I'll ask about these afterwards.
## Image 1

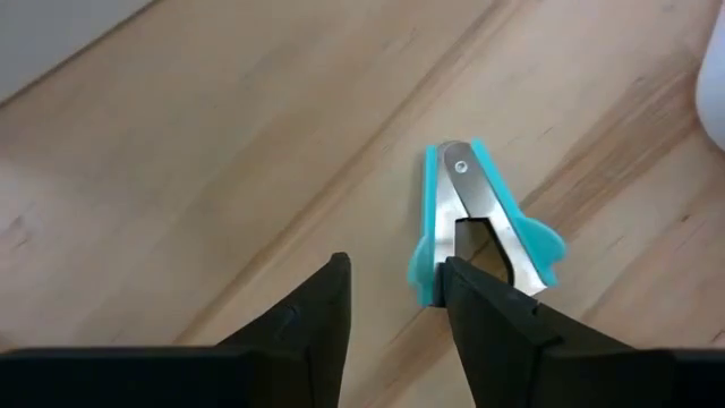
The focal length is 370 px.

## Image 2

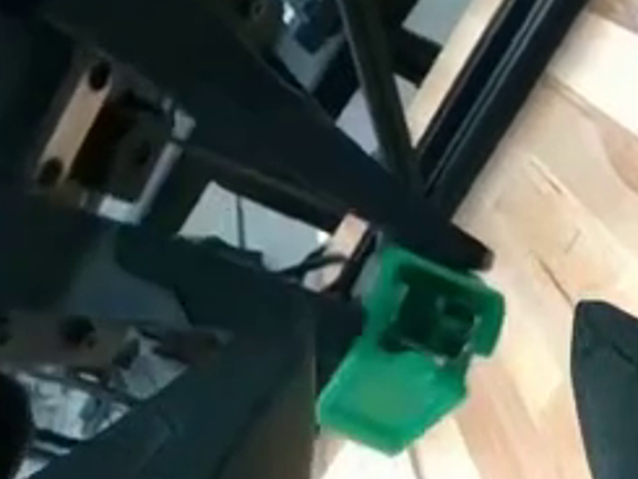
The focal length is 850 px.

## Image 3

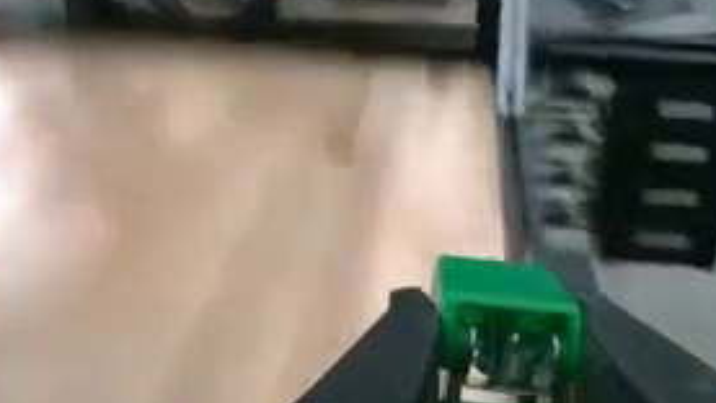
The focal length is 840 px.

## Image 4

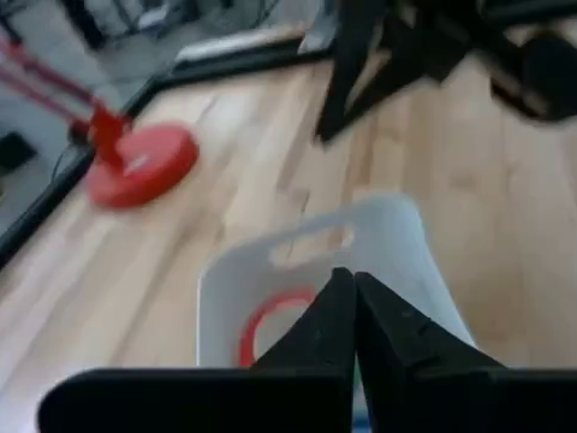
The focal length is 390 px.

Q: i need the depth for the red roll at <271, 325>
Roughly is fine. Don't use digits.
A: Two hundred forty-two millimetres
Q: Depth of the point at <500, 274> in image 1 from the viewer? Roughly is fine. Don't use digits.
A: One hundred thirty-four millimetres
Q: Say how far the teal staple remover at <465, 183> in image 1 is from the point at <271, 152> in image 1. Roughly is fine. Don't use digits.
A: Seventy-four millimetres
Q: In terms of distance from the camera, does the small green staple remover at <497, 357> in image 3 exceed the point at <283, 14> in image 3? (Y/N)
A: N
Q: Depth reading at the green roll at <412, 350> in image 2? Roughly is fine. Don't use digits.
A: One hundred twenty-nine millimetres
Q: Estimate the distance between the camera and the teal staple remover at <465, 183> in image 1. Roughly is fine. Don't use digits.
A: One hundred twenty-six millimetres
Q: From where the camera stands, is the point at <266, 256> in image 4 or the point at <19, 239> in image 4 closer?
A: The point at <266, 256> in image 4
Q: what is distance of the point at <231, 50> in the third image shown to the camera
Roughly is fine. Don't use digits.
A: Seven hundred eighty-one millimetres
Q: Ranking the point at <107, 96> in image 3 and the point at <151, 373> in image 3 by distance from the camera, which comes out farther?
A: The point at <107, 96> in image 3
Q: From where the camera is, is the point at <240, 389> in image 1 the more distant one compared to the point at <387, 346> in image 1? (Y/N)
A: N
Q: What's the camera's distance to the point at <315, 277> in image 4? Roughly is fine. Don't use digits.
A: Two hundred sixty-four millimetres
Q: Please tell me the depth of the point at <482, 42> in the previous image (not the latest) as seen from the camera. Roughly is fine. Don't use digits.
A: Seven hundred thirty-four millimetres
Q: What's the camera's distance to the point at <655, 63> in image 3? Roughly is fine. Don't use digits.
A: Seven hundred thirteen millimetres
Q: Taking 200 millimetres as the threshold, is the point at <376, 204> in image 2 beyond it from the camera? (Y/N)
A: N
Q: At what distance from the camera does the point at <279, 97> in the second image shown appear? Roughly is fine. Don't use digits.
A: One hundred thirty-seven millimetres
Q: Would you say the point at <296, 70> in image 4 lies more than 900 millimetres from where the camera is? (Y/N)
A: N
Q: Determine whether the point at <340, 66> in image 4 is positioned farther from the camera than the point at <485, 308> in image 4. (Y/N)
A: N
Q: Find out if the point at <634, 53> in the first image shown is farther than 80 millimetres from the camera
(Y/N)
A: Y
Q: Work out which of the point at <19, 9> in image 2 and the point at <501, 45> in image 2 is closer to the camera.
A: The point at <19, 9> in image 2
